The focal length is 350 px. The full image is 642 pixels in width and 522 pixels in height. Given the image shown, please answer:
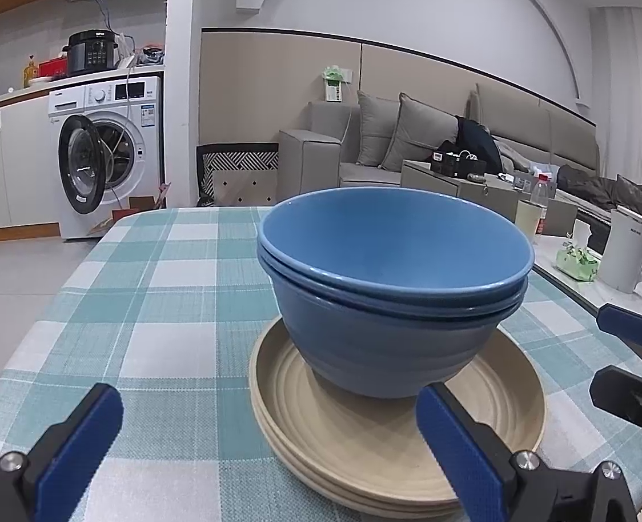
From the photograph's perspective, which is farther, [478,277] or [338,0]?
[338,0]

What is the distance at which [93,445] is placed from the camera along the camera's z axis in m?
0.07

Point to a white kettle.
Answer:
[630, 258]

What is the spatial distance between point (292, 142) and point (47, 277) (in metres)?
1.34

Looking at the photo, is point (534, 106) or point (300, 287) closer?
point (300, 287)

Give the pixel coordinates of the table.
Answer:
(159, 304)

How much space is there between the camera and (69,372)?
21.2 cm

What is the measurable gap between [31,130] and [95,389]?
2064mm

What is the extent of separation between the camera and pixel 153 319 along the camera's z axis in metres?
0.30

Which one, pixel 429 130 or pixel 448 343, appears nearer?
pixel 448 343

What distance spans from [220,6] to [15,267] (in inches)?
77.26

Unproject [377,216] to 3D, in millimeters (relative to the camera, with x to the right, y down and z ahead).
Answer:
(46, -35, 279)

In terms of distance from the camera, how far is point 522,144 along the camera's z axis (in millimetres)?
2435

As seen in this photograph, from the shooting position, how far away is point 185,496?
148mm

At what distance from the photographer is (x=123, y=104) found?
1367mm

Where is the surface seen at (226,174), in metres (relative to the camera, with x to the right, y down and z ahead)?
(-0.604, -0.575, 2.185)

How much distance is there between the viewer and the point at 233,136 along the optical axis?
6.960 feet

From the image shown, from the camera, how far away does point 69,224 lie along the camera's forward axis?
1.49m

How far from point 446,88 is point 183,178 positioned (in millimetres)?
1960
